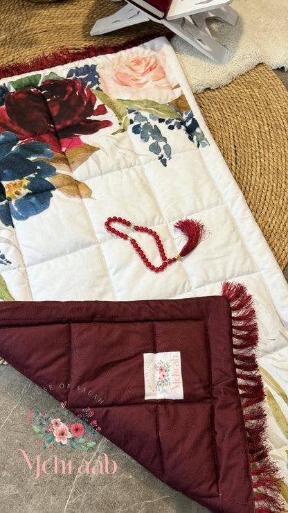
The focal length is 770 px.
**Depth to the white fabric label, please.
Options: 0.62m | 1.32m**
1.32m

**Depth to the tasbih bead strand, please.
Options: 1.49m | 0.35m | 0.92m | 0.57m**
1.49m

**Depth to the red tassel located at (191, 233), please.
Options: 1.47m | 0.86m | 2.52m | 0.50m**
1.47m

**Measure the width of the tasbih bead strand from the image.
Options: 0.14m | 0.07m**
0.07m

